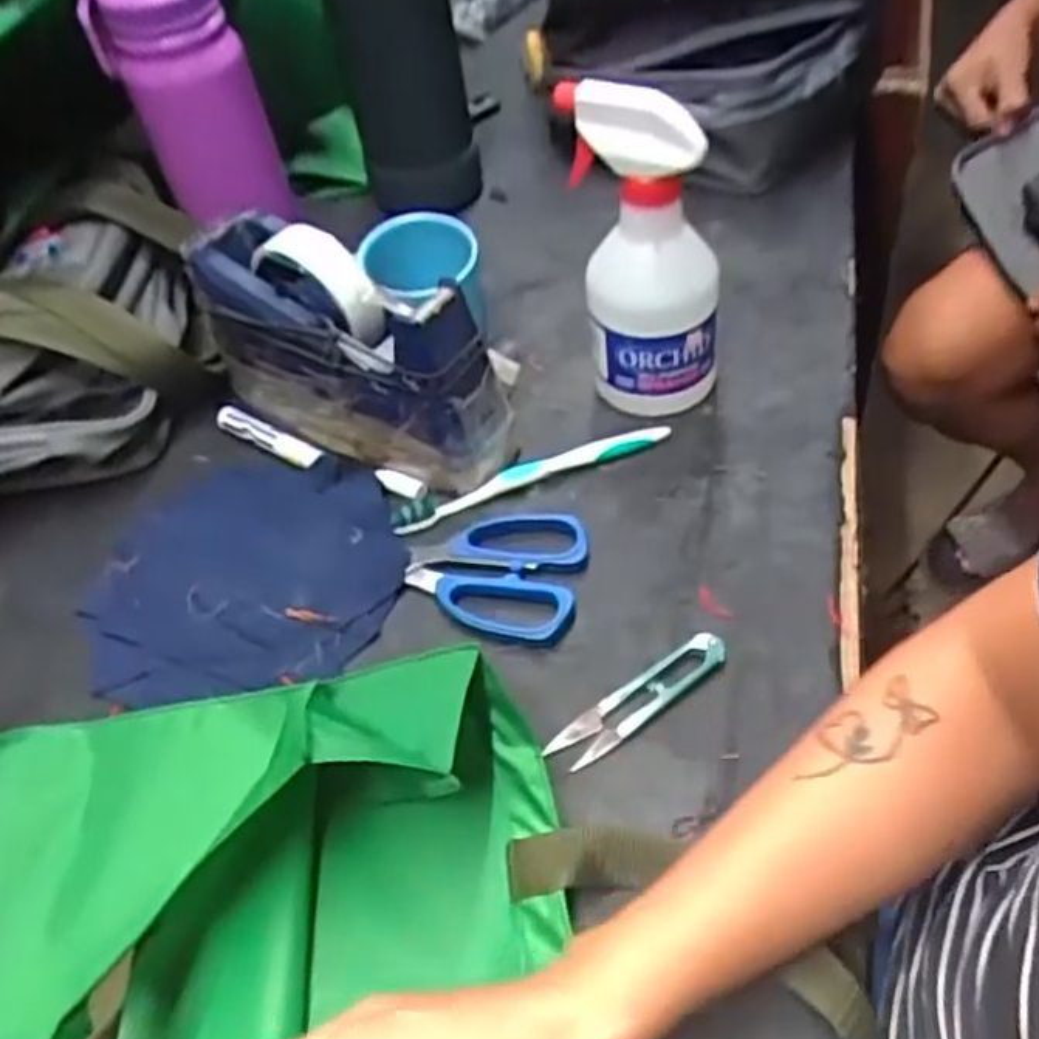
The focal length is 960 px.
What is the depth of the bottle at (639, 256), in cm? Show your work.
Edges: (624, 83), (674, 414)
Physical span across the view: about 19.6 cm
Span in the image = sqrt((674 - 624)^2 + (414 - 83)^2) = 335 px
Distance = focal length * physical span / span in the image = 960 * 19.6 / 335 = 56.2 cm
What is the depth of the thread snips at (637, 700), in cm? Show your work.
Edges: (546, 757), (715, 636)
Physical span across the view: about 10.3 cm
Span in the image = sqrt((715 - 546)^2 + (757 - 636)^2) = 208 px
Distance = focal length * physical span / span in the image = 960 * 10.3 / 208 = 47.5 cm
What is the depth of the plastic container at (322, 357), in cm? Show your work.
Edges: (186, 269), (512, 434)
Physical span across the view: about 21.9 cm
Span in the image = sqrt((512 - 186)^2 + (434 - 269)^2) = 365 px
Distance = focal length * physical span / span in the image = 960 * 21.9 / 365 = 57.6 cm
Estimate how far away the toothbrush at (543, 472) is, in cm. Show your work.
Edges: (397, 527), (669, 426)
Physical span across the view: about 17.3 cm
Span in the image = sqrt((669 - 397)^2 + (527 - 426)^2) = 290 px
Distance = focal length * physical span / span in the image = 960 * 17.3 / 290 = 57.3 cm
